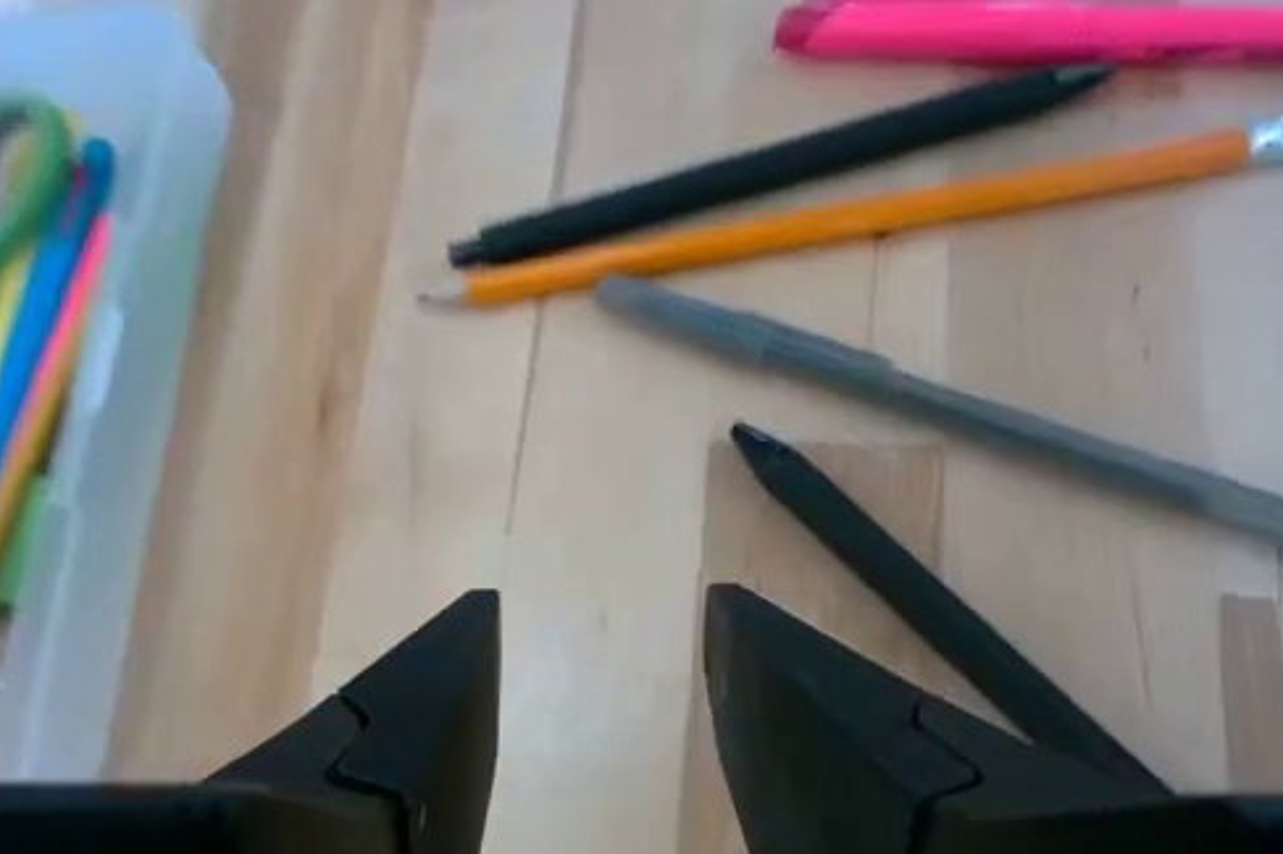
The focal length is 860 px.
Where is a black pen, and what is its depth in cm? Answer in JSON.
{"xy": [992, 103], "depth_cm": 17.7}
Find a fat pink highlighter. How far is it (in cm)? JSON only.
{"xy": [834, 38], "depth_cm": 19.5}
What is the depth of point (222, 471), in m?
0.223
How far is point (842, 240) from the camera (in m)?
0.187
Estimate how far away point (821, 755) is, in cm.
7.3
